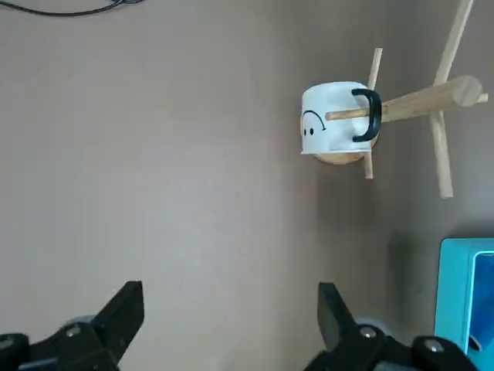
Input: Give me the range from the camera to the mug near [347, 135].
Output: around 337 millimeters
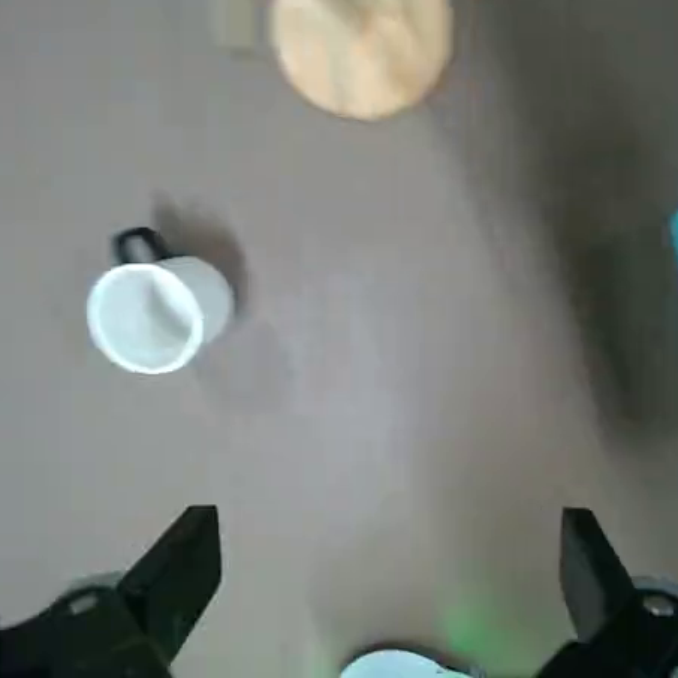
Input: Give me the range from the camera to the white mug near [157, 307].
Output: around 567 millimeters
